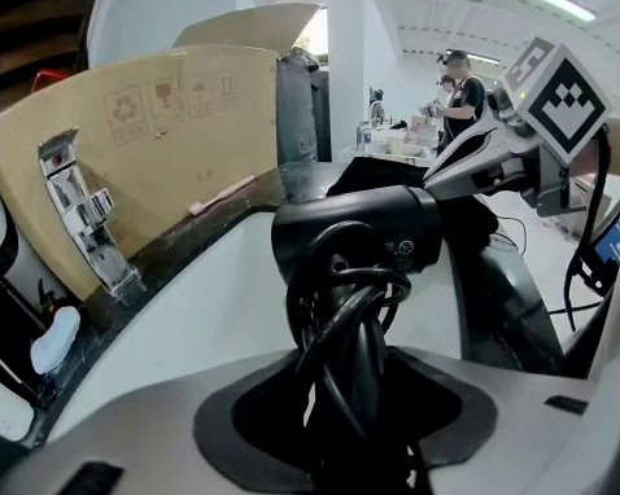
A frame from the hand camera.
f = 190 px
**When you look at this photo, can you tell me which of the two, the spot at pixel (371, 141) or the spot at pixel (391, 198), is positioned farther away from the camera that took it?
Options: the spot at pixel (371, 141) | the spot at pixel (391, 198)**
the spot at pixel (371, 141)

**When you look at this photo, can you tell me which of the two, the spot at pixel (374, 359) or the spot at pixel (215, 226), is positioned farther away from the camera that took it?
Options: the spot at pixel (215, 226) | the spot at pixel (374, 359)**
the spot at pixel (215, 226)

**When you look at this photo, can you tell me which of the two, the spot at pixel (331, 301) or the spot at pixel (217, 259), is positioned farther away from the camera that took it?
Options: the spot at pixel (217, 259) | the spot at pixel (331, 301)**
the spot at pixel (217, 259)

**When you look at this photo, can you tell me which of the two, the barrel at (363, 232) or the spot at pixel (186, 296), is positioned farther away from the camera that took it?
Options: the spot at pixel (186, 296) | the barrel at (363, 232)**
the spot at pixel (186, 296)

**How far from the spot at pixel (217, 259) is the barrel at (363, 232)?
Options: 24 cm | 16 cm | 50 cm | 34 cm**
24 cm

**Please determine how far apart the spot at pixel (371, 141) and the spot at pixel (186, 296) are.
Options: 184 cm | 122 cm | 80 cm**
122 cm

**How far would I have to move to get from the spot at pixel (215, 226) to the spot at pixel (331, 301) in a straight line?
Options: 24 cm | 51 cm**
24 cm

